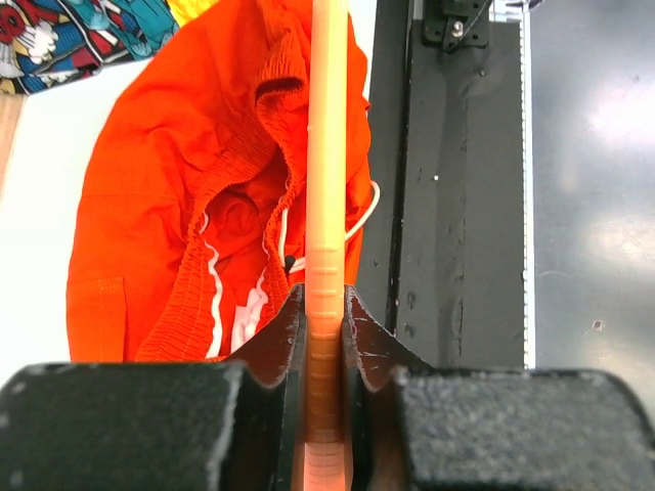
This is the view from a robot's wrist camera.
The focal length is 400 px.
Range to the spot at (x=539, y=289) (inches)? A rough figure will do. About 15in.
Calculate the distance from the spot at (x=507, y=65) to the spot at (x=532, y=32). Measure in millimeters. About 55mm.
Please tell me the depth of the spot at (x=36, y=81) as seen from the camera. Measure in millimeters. About 408mm.
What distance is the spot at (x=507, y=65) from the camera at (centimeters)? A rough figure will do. About 42cm.
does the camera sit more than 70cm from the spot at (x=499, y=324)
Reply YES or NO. NO.
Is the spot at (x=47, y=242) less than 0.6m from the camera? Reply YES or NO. YES.
